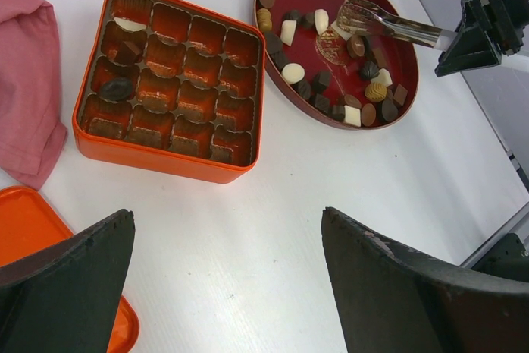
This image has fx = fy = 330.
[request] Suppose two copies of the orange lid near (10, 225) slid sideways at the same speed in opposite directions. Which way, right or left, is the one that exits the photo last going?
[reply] right
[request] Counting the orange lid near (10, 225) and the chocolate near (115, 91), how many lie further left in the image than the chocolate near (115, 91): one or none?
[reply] one
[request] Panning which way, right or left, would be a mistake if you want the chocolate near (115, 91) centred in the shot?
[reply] right
